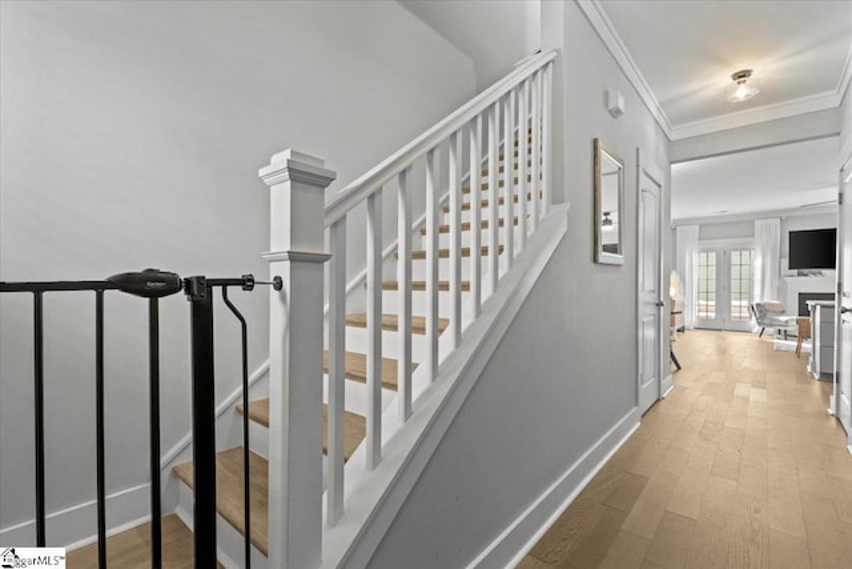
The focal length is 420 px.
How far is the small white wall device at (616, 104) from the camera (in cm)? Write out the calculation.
Endpoints: (614, 90), (615, 118)
Real size ≈ 17.7 cm
Size in pixels = √((615 - 614)² + (118 - 90)²) = 28 px
Distance = focal length × real size / size in pixels = 420 × 17.7 / 28 = 265.5 cm
